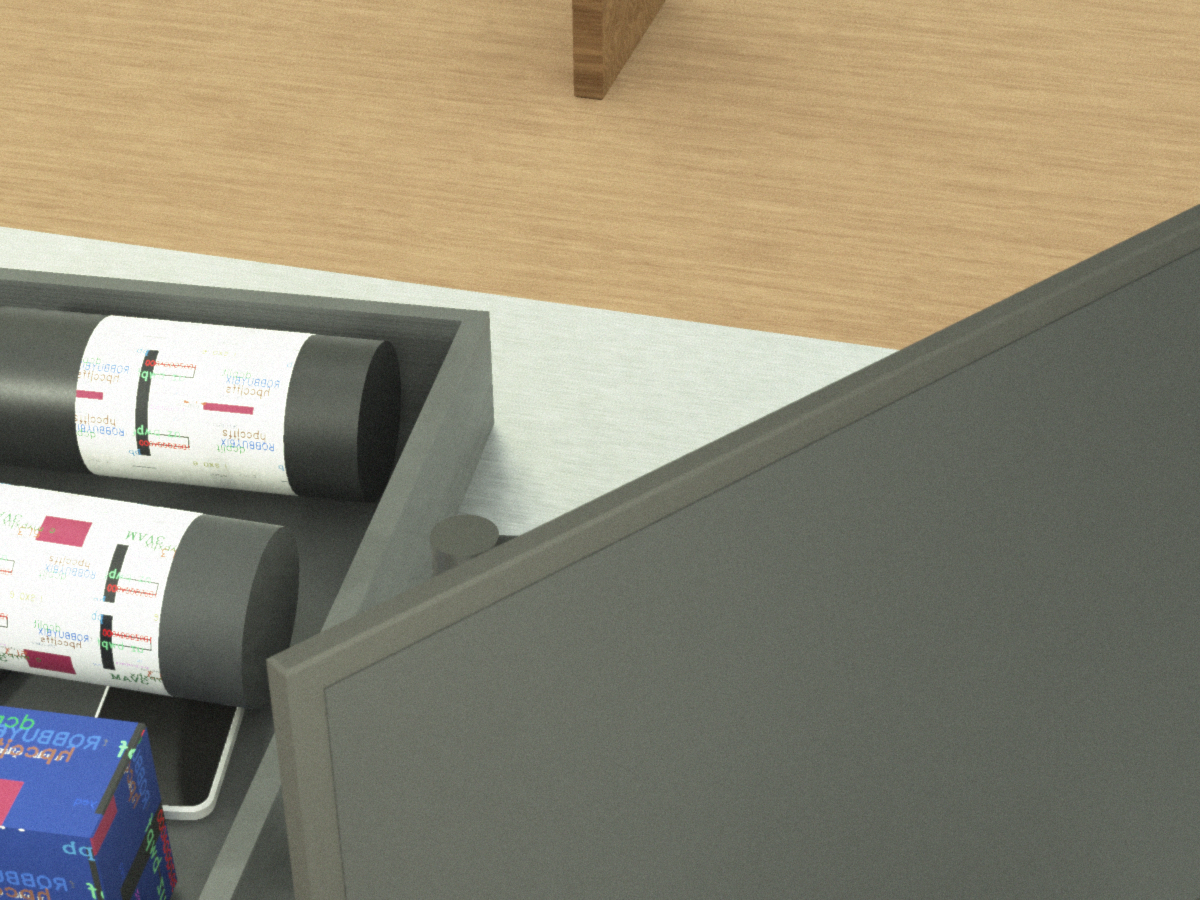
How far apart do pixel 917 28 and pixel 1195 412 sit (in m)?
2.984

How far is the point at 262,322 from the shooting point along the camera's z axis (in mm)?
1302

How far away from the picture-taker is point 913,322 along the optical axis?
288.3 cm

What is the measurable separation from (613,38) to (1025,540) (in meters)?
2.807

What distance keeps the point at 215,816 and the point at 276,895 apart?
9.0 centimetres

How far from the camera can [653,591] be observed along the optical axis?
0.571 metres

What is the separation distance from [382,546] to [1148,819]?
16.79 inches

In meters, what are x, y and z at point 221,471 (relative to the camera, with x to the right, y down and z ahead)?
(-0.202, 0.011, 1.230)

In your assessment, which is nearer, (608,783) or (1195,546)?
(608,783)

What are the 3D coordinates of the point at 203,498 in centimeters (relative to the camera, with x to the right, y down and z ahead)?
(-21.7, 2.7, 126.4)

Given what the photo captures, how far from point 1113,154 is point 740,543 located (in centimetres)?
278.4

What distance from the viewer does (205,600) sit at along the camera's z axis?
1.057 metres

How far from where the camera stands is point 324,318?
1.293 meters

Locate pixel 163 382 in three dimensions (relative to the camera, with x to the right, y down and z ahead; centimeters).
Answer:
(-23.1, -3.6, 122.0)

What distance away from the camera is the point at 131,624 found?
1.062 m

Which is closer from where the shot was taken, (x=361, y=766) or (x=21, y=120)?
(x=361, y=766)

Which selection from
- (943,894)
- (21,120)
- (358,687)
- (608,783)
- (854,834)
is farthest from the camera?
(21,120)

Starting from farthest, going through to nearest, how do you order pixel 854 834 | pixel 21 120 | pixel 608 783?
pixel 21 120, pixel 854 834, pixel 608 783

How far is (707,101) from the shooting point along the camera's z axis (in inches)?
133.85

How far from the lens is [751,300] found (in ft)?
9.616

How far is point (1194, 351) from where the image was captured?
68.9 cm

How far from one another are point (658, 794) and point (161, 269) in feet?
3.076

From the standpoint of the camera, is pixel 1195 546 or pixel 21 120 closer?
pixel 1195 546
